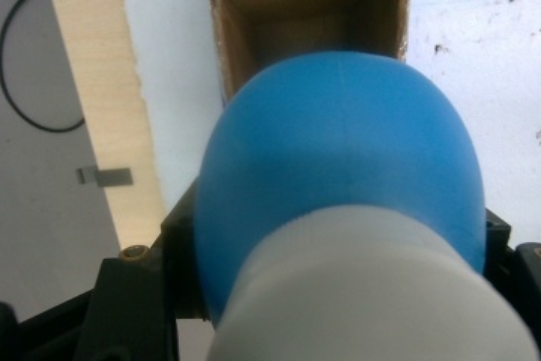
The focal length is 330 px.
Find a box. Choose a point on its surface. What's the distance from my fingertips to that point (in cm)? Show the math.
Where the fingertips would meet: at (313, 202), depth: about 11.4 cm
Box: at (268, 30), depth: about 31.3 cm
Ahead = object depth - fingertip depth = 31.3 - 11.4 = 19.9 cm
Right of the fingertips: about -2.7 cm
Down from the fingertips: about -15.2 cm
Total distance = sqrt(ahead^2 + right^2 + down^2) = sqrt(19.9^2 + (-2.7)^2 + (-15.2)^2) = 25.2 cm
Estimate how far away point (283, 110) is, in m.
0.085
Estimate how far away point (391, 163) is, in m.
0.079
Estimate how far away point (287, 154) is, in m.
0.080
